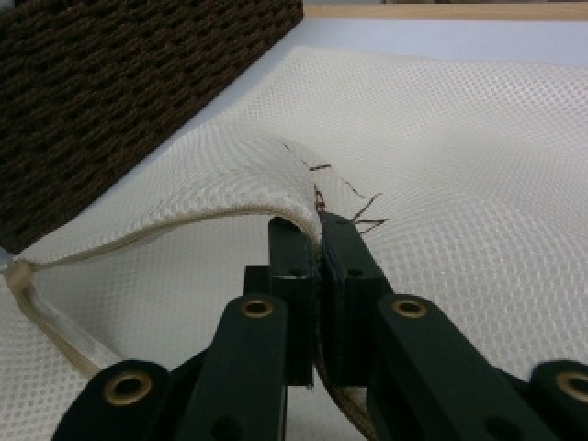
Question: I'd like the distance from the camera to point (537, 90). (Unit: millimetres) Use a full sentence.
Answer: In camera coordinates, point (537, 90) has a depth of 264 mm.

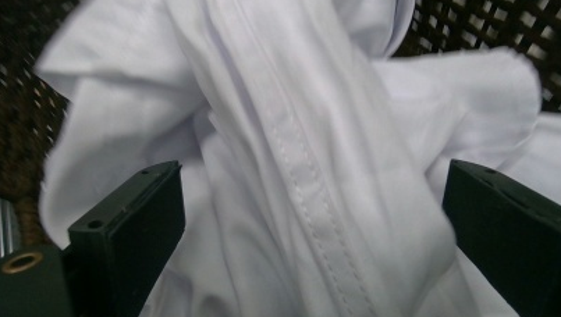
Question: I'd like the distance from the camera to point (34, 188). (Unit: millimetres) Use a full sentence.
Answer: In camera coordinates, point (34, 188) has a depth of 159 mm.

